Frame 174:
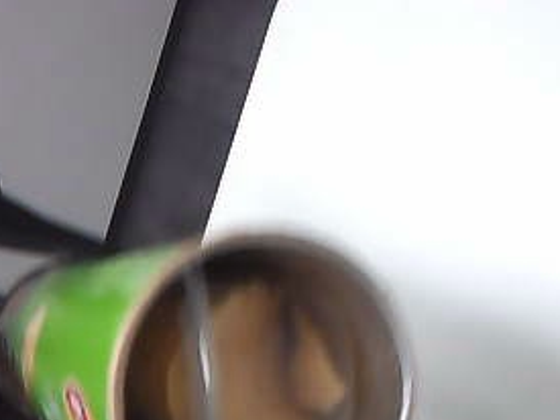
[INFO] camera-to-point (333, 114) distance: 53.0cm.
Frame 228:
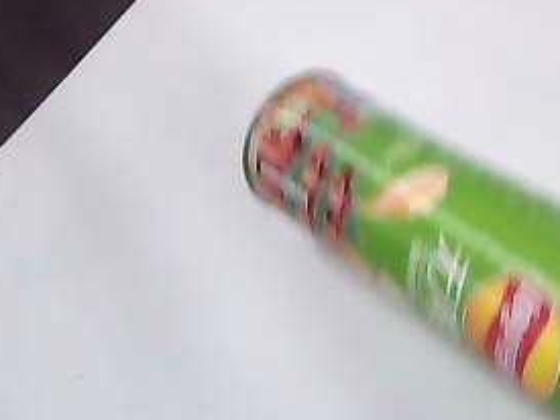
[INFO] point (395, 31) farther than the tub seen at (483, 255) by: 17.0cm.
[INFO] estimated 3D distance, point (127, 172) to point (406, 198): 24.9cm.
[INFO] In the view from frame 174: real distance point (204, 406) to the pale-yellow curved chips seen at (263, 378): 1.7cm.
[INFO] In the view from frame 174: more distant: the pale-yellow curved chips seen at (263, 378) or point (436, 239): Point (436, 239).
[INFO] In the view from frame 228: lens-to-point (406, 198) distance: 35.8cm.
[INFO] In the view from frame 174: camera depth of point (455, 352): 35.7cm.
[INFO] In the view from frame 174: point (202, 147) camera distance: 276.3cm.
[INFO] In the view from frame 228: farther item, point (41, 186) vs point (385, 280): Point (41, 186).
